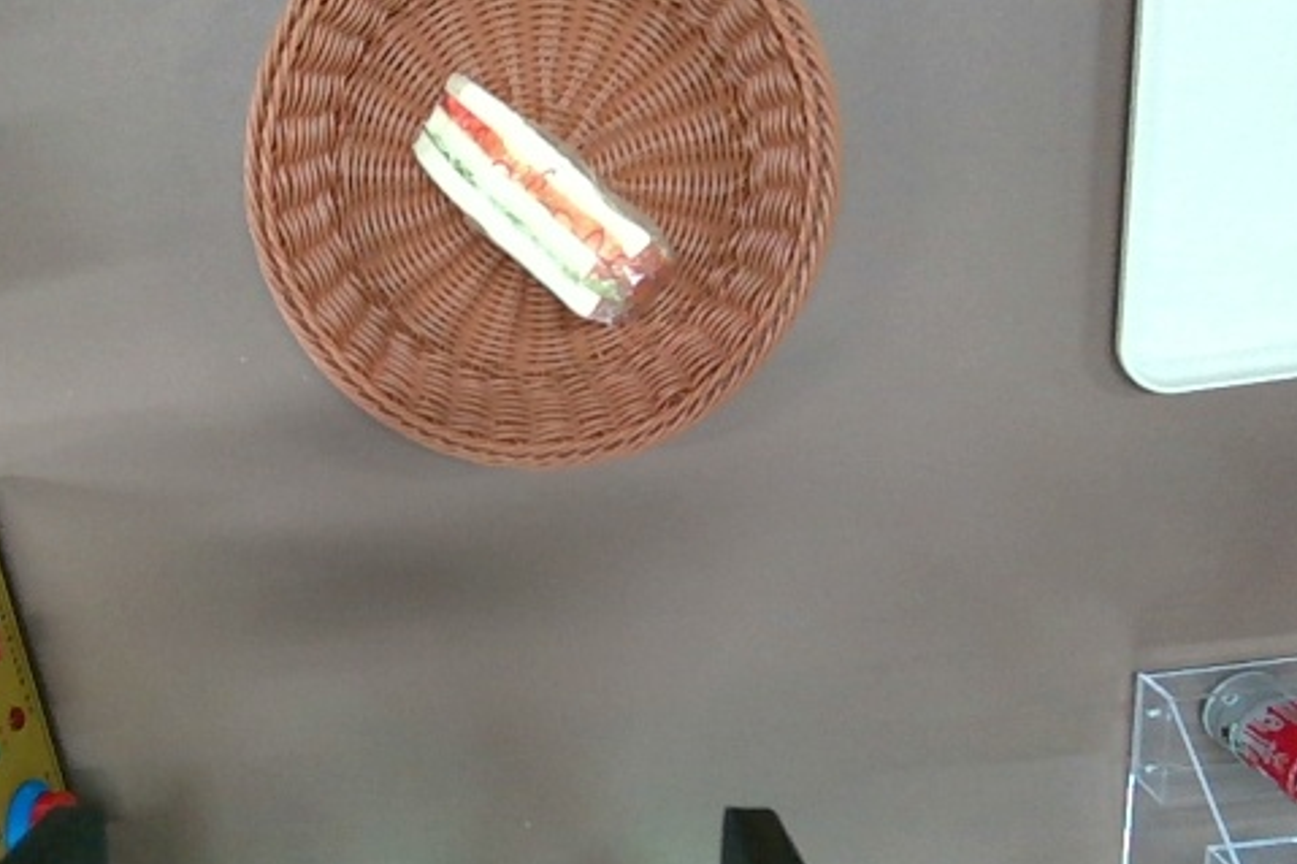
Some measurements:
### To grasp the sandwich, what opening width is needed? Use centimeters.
5.0

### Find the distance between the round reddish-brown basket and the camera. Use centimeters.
56.4

